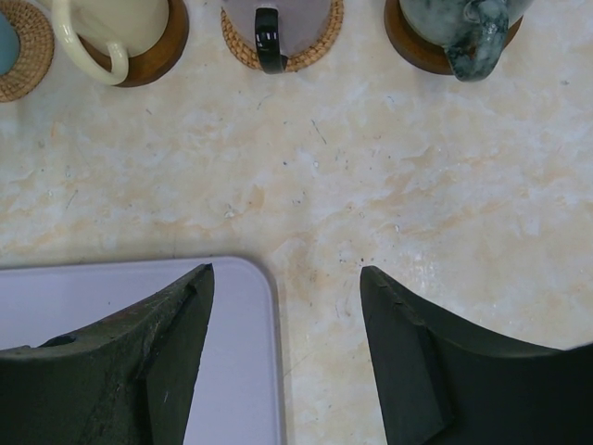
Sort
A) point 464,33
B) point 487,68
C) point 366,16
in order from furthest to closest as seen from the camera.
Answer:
point 366,16, point 464,33, point 487,68

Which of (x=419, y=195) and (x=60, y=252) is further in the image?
(x=60, y=252)

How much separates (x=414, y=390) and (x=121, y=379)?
66 mm

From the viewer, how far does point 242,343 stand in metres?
0.293

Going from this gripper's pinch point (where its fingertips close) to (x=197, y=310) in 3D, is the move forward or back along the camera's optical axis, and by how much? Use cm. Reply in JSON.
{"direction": "back", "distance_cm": 2.3}

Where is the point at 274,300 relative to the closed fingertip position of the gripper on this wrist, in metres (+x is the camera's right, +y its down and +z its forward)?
(-0.014, 0.041, 0.146)

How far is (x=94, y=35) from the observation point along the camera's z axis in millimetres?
279

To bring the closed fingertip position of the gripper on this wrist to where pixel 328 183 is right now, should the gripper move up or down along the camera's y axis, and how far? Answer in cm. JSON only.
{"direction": "up", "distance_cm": 5.5}

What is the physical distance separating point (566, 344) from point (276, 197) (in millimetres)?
251

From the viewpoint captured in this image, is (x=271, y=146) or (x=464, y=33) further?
(x=271, y=146)

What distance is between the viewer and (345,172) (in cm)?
30.0

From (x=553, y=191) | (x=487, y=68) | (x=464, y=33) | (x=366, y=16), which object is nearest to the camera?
(x=487, y=68)

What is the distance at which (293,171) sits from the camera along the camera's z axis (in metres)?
0.304

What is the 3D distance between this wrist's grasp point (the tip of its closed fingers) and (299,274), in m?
0.149

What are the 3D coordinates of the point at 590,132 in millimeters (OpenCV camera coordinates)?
(233, -74, 284)

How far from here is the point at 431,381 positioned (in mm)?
77

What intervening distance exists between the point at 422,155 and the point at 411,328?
23.4 centimetres

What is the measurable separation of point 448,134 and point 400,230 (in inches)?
3.46

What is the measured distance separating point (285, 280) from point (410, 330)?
21.0cm

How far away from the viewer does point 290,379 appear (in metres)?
0.290

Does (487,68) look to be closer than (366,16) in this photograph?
Yes

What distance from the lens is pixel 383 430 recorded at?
0.280m

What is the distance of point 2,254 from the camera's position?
322mm

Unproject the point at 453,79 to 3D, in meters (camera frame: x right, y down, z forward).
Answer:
(0.130, -0.121, 0.298)

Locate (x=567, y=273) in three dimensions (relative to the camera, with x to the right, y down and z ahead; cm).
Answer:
(20.9, 3.7, 27.7)

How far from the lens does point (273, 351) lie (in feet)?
0.934

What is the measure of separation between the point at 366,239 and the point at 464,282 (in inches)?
3.27
